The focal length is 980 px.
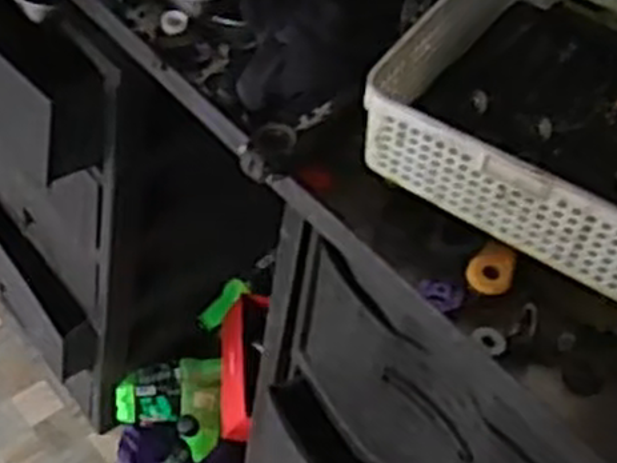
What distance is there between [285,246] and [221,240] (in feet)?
2.004

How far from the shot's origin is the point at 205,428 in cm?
143.0

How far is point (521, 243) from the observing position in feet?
2.357

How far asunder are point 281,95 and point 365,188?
0.113 metres

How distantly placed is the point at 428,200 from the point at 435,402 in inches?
6.71

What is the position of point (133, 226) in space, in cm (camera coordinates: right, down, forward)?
(-21.3, -0.6, 117.6)

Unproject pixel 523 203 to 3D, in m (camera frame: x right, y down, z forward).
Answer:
(0.140, -0.019, 0.691)

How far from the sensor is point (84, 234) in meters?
1.249

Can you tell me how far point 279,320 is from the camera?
972mm

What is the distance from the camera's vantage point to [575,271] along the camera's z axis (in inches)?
27.73

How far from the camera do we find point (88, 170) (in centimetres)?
113.0

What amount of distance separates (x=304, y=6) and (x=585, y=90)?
0.754 ft

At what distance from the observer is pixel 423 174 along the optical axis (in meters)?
0.729

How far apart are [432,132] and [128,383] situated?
88.5 centimetres

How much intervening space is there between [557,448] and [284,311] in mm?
331

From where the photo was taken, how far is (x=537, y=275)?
75.3 centimetres

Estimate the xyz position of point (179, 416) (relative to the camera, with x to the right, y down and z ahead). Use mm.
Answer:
(-191, 271, 1428)

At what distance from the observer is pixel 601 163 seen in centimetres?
77.1
